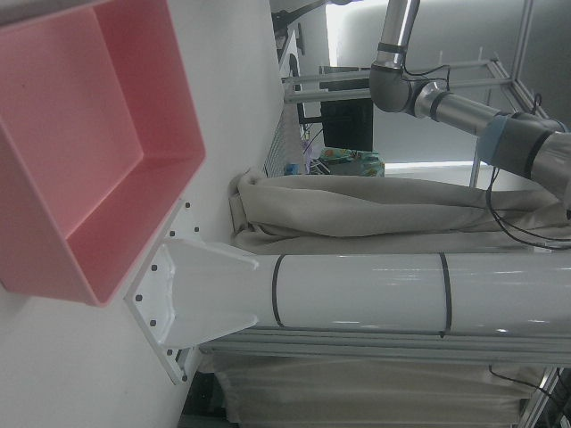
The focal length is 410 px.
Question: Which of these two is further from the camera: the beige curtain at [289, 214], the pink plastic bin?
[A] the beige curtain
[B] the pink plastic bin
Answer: [A] the beige curtain

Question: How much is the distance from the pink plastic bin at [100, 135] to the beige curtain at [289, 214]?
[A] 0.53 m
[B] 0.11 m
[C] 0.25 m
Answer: [A] 0.53 m

